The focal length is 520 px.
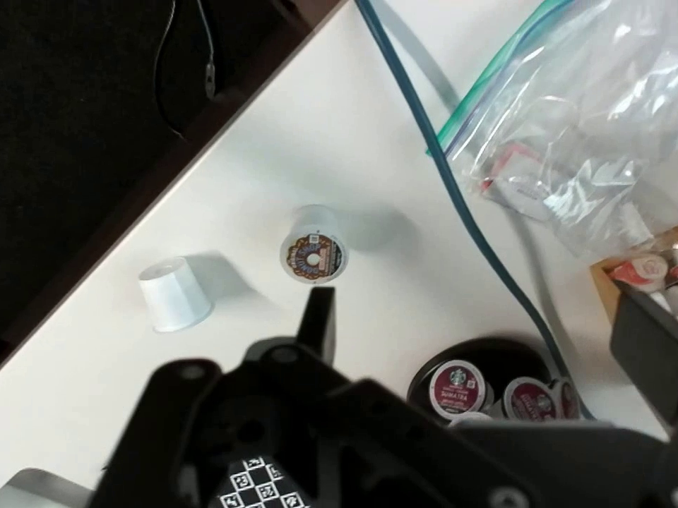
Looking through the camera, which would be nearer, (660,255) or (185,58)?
(660,255)

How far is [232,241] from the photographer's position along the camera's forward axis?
1.379ft

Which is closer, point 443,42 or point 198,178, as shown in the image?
point 443,42

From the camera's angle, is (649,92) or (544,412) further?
(544,412)

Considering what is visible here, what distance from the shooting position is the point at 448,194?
0.36m

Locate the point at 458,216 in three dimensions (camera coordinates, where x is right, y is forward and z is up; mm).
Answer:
(96, 411, 30)

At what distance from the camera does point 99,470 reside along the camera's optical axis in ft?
1.84

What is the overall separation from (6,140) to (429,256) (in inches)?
48.61

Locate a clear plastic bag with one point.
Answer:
(612, 133)

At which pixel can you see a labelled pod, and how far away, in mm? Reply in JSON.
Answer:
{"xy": [314, 258], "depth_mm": 373}

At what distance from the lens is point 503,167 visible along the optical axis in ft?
1.26

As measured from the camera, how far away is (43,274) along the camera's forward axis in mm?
1468

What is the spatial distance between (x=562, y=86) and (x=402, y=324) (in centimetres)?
23.4

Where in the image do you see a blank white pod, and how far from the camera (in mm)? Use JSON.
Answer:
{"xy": [174, 295], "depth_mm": 411}

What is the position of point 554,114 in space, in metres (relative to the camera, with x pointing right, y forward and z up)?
(0.155, 0.364, 0.101)

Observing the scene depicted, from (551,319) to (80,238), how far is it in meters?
1.29

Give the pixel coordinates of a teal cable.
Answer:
(454, 186)

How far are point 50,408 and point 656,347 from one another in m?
0.54

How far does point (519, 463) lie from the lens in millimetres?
84

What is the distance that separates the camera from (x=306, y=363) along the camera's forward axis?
11.4 cm

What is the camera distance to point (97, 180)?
1329mm
